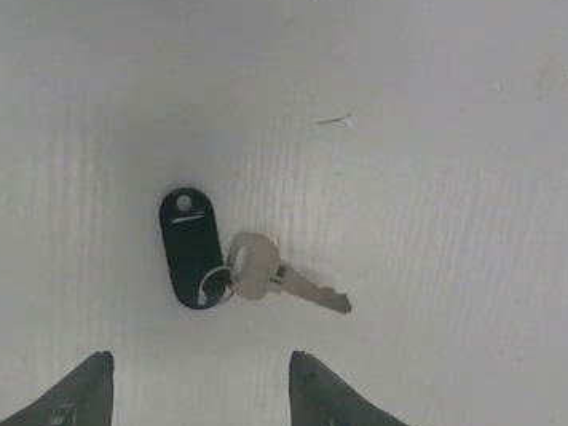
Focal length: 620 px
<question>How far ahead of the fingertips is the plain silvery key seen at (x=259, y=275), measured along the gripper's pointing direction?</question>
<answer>0.09 meters</answer>
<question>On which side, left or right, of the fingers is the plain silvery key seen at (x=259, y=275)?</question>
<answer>Right</answer>
